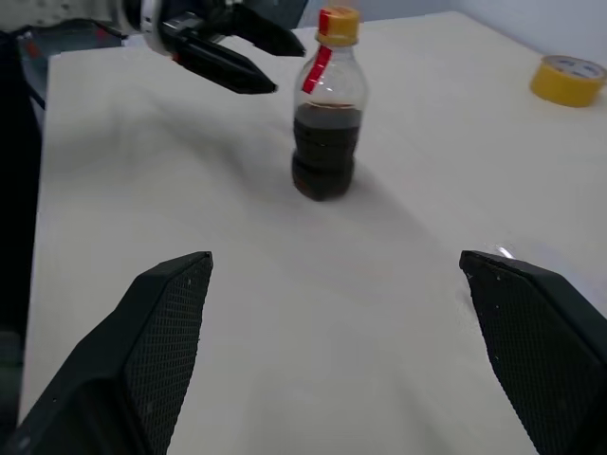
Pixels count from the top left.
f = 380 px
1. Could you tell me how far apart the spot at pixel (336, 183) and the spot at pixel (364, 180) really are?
4.9 cm.
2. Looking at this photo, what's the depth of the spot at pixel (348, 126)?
30.4 cm.
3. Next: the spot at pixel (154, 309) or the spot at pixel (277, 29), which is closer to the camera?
The spot at pixel (154, 309).
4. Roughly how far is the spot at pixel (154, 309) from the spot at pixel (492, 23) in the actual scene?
84.1 cm.
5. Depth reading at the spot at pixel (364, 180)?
37.9 cm.
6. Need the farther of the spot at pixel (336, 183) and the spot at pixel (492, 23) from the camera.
The spot at pixel (492, 23).
